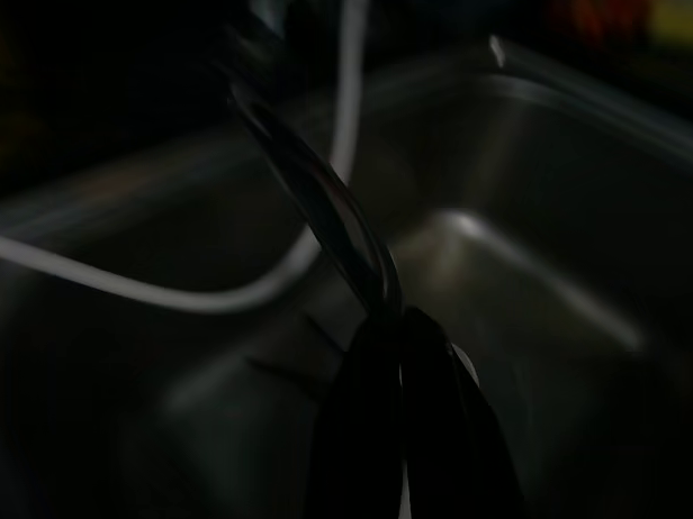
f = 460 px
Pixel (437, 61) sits 42.1 cm from the camera.
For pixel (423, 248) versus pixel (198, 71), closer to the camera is pixel (198, 71).
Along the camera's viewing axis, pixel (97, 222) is 25.5 cm out.
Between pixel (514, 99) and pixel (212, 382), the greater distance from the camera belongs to pixel (514, 99).
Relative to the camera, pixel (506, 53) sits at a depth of 46.6 cm.
